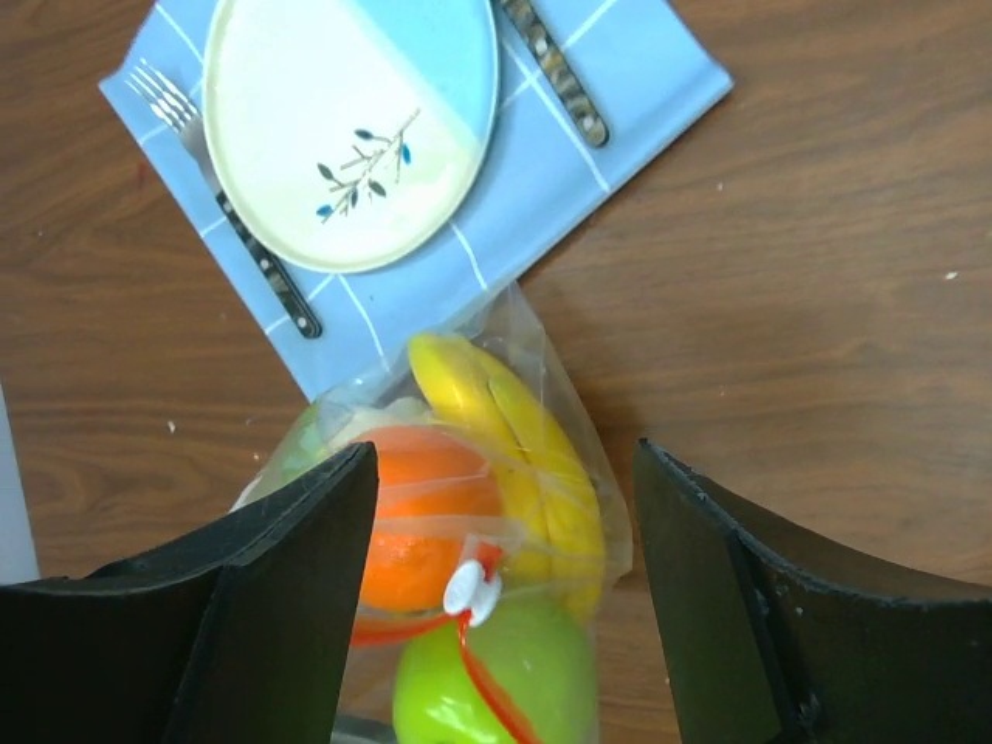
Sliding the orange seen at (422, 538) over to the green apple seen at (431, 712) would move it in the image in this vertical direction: down.
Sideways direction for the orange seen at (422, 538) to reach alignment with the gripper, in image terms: right.
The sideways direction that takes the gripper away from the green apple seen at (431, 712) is right.
